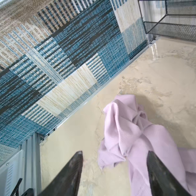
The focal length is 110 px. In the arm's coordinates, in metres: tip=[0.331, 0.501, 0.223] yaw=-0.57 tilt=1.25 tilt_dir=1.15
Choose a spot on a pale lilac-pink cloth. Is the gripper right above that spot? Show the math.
Pale lilac-pink cloth: pixel (129, 132)
Spot straight below the gripper: (152, 186)
Error right in the image ≈ -0.010 m
Error up in the image ≈ 0.069 m
Image right, in the arm's axes = (cos(yaw), sin(yaw)) = (cos(-0.57), sin(-0.57)) = (0.842, -0.540)
Image up, in the arm's axes = (-sin(yaw), cos(yaw)) = (0.540, 0.842)
Move = error right × image right + error up × image up = -0.010 × (0.842, -0.540) + 0.069 × (0.540, 0.842) = (0.029, 0.063) m
New position = tip + move = (0.331, 0.501) + (0.029, 0.063) = (0.360, 0.564) m
Distance to move = √(0.029² + 0.063²) = 0.069 m
Lined up (within 0.02 m)? 0.069 ≥ 0.02, so no
